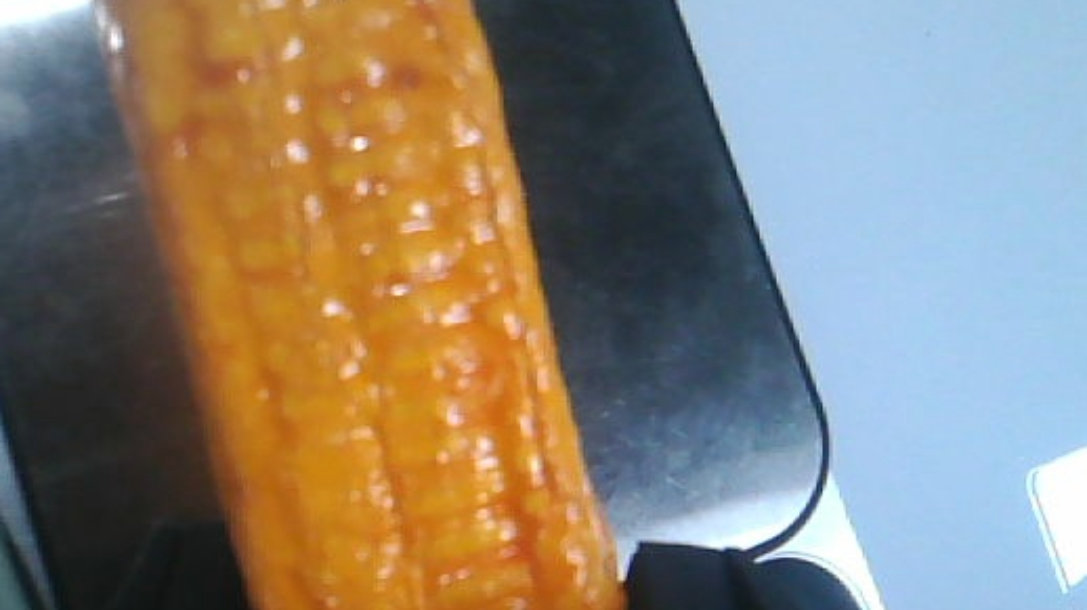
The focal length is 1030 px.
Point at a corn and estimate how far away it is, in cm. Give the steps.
Pixel: (311, 93)
Opposite edges: (205, 423), (551, 335)
Span in the image = sqrt((551 - 205)^2 + (423 - 335)^2) = 357 px
Actual span: about 3.3 cm
Depth = focal length * actual span / span in the image = 1030 * 3.3 / 357 = 9.5 cm
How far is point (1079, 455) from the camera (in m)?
0.255
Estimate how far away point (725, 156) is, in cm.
19.6
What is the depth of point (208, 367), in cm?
9.1
